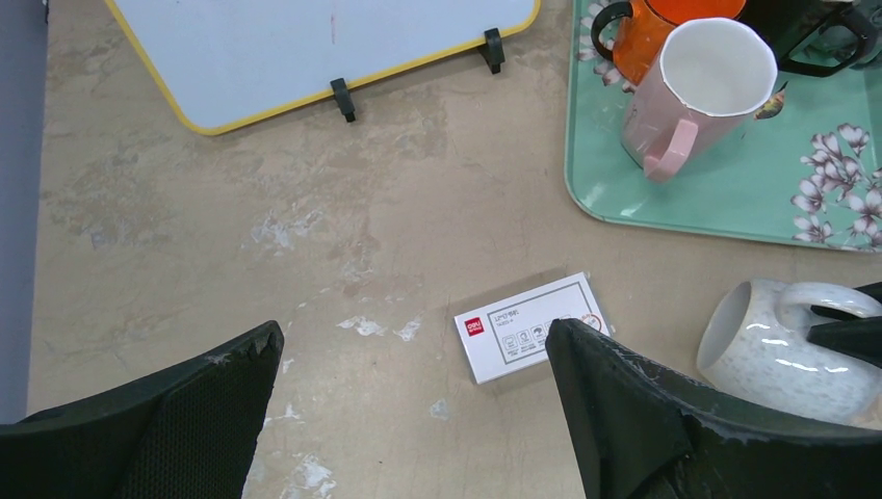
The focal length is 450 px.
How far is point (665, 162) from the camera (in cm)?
31.9
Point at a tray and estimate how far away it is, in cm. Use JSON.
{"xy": [782, 186], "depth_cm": 41.1}
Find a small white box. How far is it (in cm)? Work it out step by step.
Position in the image: (503, 327)
Edge pixels: (466, 350), (596, 303)
Size in the image = √((596 - 466)² + (350 - 303)²) = 138 px
Actual size ≈ 10.9 cm
Depth = focal length × actual size / size in the image = 450 × 10.9 / 138 = 35.5 cm
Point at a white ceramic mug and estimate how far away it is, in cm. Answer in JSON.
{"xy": [760, 364], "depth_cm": 28.2}
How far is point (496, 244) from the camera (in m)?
0.40
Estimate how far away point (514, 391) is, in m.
0.37
